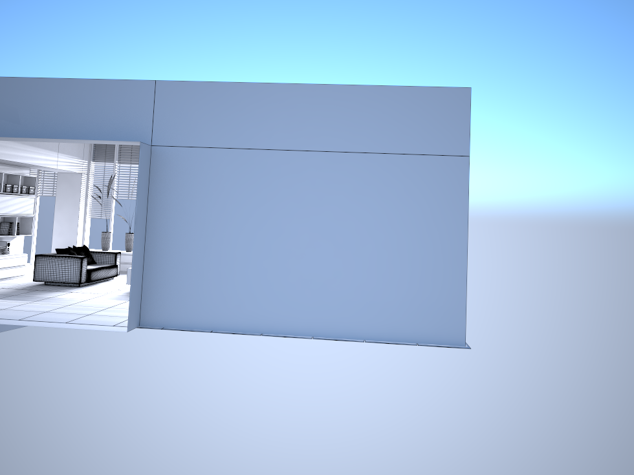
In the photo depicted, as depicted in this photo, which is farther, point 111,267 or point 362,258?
point 111,267

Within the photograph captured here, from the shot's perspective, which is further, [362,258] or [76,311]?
[76,311]

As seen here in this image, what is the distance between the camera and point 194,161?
699 cm

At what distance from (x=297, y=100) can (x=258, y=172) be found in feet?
3.31

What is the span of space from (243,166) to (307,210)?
96 centimetres

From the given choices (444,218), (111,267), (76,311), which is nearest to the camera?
(444,218)

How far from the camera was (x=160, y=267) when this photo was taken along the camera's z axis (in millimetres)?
7057

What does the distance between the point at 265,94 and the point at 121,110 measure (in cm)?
185

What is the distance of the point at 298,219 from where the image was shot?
691 cm

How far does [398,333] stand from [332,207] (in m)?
1.67

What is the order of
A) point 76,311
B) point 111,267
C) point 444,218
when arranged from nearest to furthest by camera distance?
point 444,218 < point 76,311 < point 111,267

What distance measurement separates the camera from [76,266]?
1013cm

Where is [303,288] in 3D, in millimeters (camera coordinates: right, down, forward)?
(-159, 606, 6929)

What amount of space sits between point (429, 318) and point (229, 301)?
2391mm

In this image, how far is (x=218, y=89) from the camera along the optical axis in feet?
22.8

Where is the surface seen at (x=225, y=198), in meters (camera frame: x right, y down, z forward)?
(-1.12, -0.48, 6.97)

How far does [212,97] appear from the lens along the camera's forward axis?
695 cm

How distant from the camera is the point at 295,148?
271 inches

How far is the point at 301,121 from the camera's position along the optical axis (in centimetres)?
687

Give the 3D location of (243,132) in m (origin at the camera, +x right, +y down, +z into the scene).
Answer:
(-0.91, -1.29, 6.93)

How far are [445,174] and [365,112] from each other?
1209mm

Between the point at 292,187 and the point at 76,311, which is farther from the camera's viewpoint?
the point at 76,311

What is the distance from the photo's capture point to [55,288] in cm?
996
